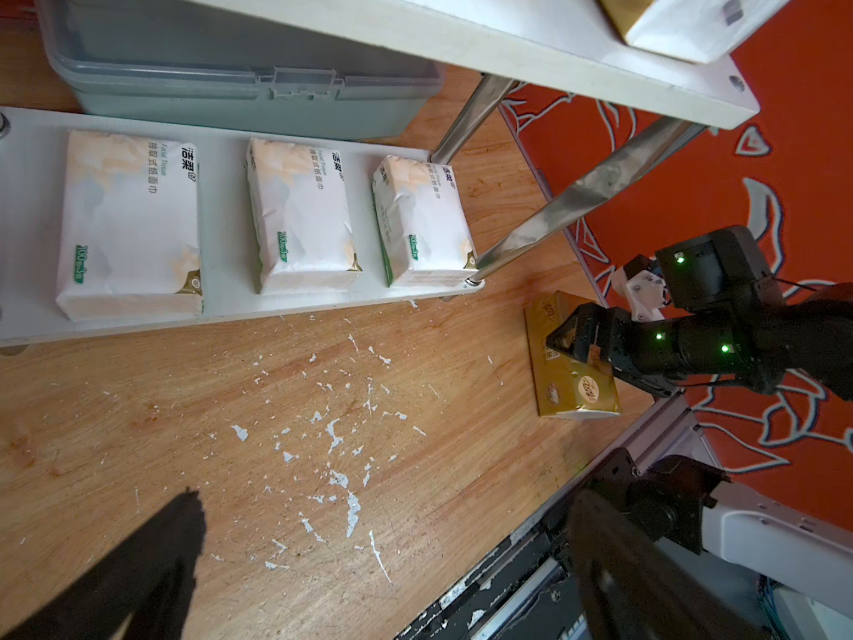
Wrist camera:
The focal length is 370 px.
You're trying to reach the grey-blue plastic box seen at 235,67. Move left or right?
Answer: From what I can see, left.
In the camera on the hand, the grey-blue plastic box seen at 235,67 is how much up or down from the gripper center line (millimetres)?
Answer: Approximately 115 millimeters up.
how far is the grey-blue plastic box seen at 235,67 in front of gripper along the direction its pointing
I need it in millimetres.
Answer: Around 363 millimeters to go.
